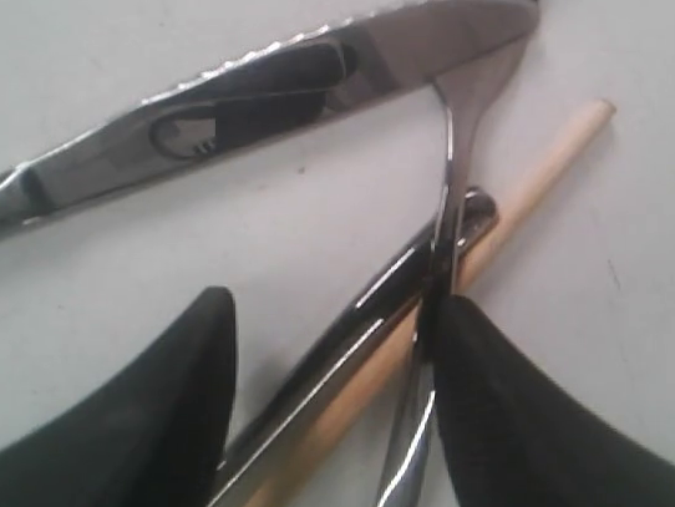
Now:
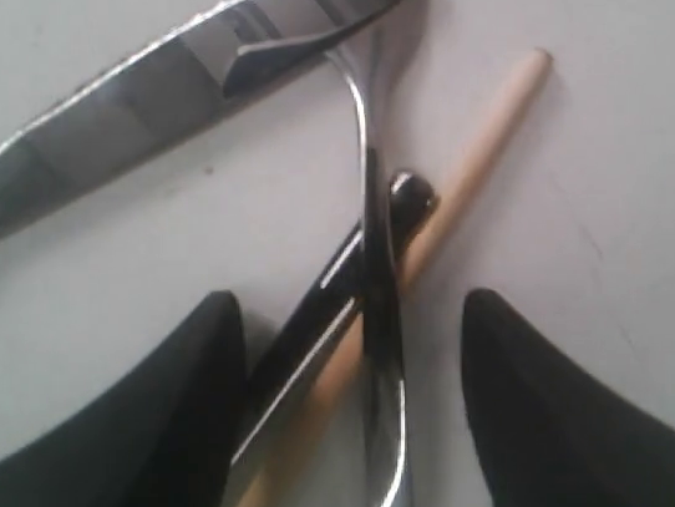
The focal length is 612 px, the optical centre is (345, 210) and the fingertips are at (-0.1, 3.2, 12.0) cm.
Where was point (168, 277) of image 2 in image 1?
[245, 266]
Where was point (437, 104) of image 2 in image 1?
[512, 135]
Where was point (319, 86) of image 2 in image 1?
[417, 106]
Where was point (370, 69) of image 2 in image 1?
[465, 97]
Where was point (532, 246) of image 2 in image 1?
[564, 268]
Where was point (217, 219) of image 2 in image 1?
[297, 217]
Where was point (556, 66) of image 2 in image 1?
[615, 116]
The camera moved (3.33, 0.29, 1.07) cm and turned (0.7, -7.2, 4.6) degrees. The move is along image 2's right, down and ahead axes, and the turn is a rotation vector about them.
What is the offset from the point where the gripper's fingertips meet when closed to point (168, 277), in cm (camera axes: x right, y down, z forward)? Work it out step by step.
In image 1: (245, 266)
Lens distortion: small
Without the rotation = (245, 266) rotated by (-0.7, 7.2, -4.6) degrees = (328, 278)
Parallax in x = 328 − 168 = 160 px
Pixels from centre = 328 − 345 = -17 px
Depth = (focal length × move right − pixels from centre × move ahead) ÷ parallax = (612 × 3.33 − (-17) × 1.07) ÷ 160 = (2037.96 − (-18.19)) ÷ 160 = 2056.15 ÷ 160 = 12.9 cm
Right of the camera = (x − centre x) × depth ÷ focal length = (168 − 345) × 12.9 ÷ 612 = -3.7 cm
Down from the camera = (y − centre y) × depth ÷ focal length = (277 − 210) × 12.9 ÷ 612 = 1.4 cm
From the fingertips = (right, down, depth) − fingertips = (-3.7, 1.4, 12.9) − (-0.1, 3.2, 12.0) = (-3.6, -1.8, 0.9) cm
Between the fingers? maybe
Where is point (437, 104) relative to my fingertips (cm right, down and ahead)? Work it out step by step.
In image 1: (512, 135)
Lens distortion: small
Without the rotation = (512, 135) rotated by (-0.7, 7.2, -4.6) degrees = (591, 123)
Parallax in x = 591 − 437 = 154 px
Pixels from centre = 591 − 345 = 246 px
Depth = (focal length × move right − pixels from centre × move ahead) ÷ parallax = (612 × 3.33 − 246 × 1.07) ÷ 154 = (2037.96 − 263.22) ÷ 154 = 1774.74 ÷ 154 = 11.5 cm
Right of the camera = (x − centre x) × depth ÷ focal length = (437 − 345) × 11.5 ÷ 612 = 1.7 cm
Down from the camera = (y − centre y) × depth ÷ focal length = (104 − 210) × 11.5 ÷ 612 = -2.0 cm
From the fingertips = (right, down, depth) − fingertips = (1.7, -2.0, 11.5) − (-0.1, 3.2, 12.0) = (1.8, -5.2, -0.5) cm
Between the fingers? no
